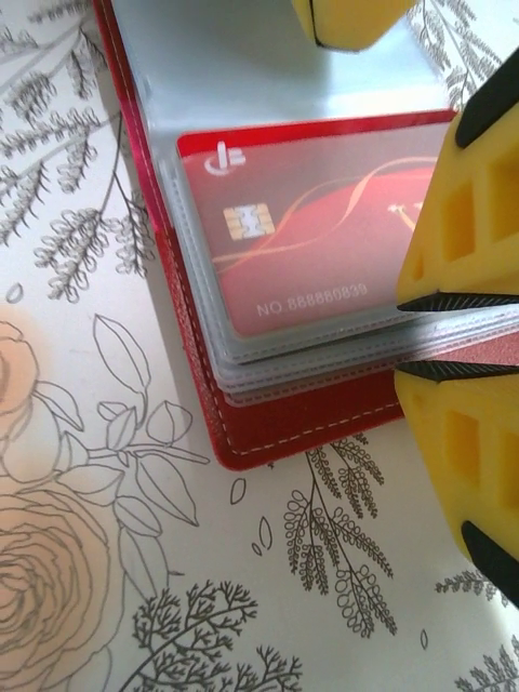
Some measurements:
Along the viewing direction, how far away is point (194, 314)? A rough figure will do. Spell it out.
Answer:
ten centimetres
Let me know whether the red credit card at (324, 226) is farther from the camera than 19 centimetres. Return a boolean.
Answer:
false
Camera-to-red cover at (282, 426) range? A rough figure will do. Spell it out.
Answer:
nine centimetres
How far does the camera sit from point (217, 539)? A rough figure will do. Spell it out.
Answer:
nine centimetres
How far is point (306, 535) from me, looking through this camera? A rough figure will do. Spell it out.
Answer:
nine centimetres
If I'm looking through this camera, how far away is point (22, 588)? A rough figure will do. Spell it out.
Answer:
eight centimetres
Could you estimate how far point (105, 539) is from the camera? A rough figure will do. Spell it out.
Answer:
eight centimetres
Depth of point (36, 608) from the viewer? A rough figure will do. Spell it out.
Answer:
eight centimetres
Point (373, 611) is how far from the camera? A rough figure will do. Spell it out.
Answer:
nine centimetres
